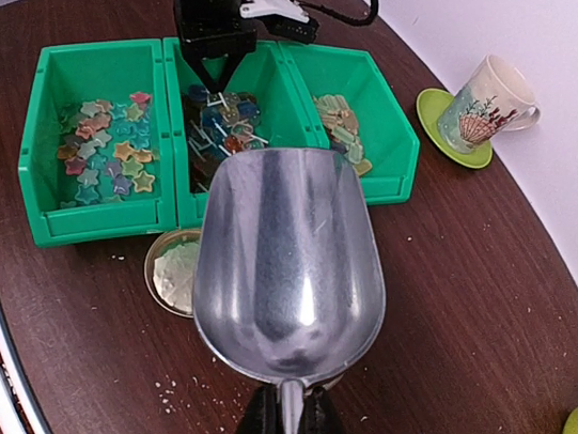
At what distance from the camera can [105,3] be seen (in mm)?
429

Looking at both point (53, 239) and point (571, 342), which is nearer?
point (53, 239)

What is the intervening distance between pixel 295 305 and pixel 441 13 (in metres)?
0.64

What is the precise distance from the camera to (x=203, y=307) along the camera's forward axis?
10.0cm

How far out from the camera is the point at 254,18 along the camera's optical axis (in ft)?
1.00

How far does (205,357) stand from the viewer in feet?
0.94

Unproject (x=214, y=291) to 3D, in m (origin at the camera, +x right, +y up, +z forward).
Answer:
(-0.022, -0.022, 0.104)

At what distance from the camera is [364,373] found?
1.058 ft

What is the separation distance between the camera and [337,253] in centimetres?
11.9

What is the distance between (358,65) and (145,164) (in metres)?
0.27

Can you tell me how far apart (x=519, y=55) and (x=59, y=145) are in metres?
0.64

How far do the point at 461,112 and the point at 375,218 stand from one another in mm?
212

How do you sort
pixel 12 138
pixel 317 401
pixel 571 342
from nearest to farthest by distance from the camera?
pixel 317 401 < pixel 12 138 < pixel 571 342

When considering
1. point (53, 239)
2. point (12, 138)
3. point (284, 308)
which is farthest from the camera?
point (12, 138)

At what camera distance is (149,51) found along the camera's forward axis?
308mm

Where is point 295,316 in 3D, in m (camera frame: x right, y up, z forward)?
(0.002, -0.030, 0.107)

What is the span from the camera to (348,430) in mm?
294

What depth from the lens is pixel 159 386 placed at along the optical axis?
0.869 feet

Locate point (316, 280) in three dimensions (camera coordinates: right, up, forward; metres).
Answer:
(0.009, -0.020, 0.114)

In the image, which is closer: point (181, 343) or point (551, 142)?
point (181, 343)

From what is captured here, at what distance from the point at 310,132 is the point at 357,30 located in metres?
0.38

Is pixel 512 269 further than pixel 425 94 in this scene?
No

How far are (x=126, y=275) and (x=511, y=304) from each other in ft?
1.52
